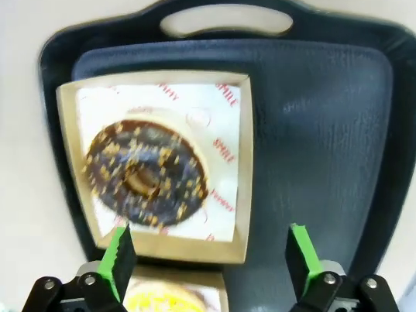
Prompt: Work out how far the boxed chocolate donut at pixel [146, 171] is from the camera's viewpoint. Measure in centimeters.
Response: 19 centimeters

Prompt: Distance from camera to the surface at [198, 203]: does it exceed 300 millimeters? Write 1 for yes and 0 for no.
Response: 0

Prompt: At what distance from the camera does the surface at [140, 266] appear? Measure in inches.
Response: 10 inches

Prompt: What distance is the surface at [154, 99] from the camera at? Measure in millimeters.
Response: 170 millimeters

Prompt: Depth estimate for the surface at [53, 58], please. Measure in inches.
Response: 7 inches

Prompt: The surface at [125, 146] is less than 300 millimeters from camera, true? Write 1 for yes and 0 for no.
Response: 1

